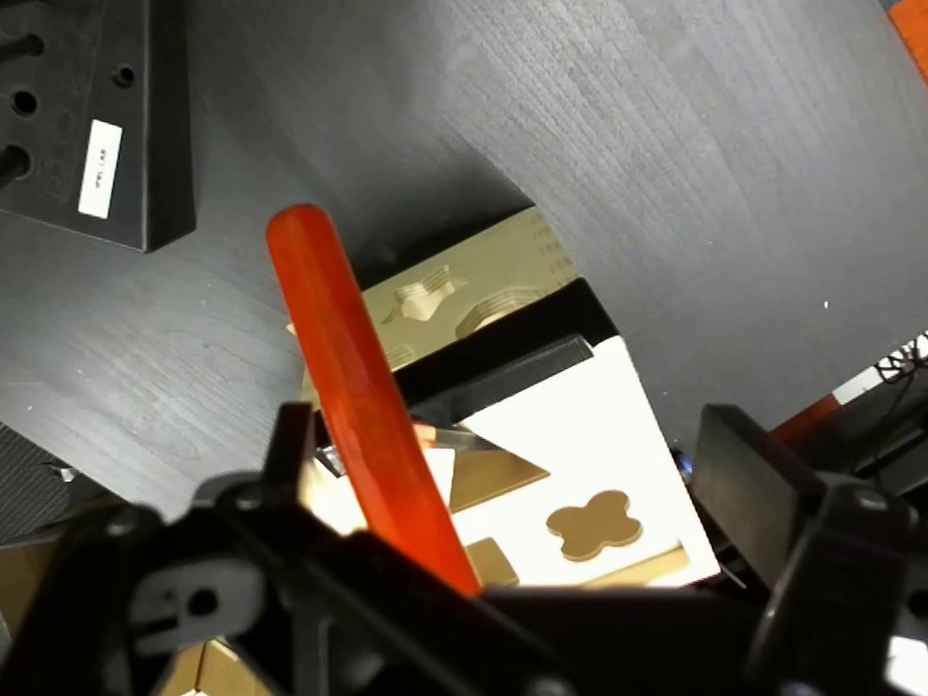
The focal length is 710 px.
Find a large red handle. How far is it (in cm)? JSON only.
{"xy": [348, 368], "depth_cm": 17.5}
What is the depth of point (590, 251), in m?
0.40
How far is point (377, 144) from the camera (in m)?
0.37
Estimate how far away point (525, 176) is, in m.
0.37
